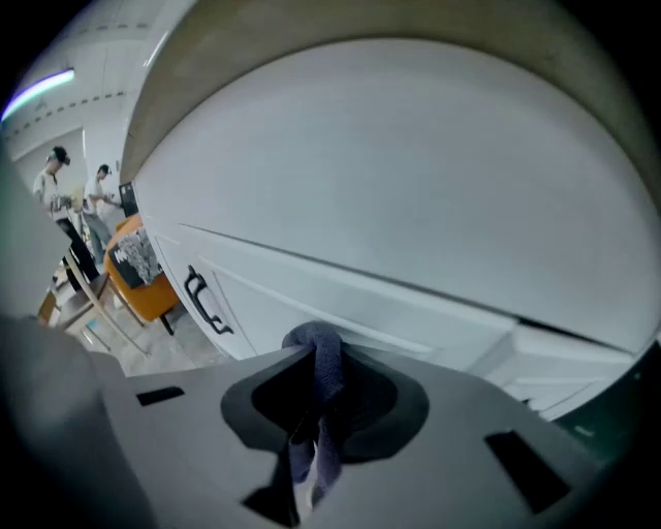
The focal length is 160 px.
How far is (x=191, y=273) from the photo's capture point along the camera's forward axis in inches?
6.89

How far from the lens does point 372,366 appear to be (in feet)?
0.24

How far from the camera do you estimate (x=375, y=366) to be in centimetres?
7.3

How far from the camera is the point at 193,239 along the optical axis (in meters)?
0.13

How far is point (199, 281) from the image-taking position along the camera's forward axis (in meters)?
0.17

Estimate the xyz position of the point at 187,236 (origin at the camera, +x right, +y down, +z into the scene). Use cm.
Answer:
(-15.9, -3.5, 13.6)

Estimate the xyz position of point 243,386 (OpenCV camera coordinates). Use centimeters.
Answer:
(-3.7, 5.1, 5.2)

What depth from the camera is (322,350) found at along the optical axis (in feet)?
0.31

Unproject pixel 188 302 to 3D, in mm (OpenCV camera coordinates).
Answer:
(-416, 100, 360)

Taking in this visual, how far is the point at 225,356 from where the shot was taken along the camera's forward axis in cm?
58.0

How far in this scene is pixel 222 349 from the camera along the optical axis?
57.7 centimetres

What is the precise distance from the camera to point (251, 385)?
53 mm
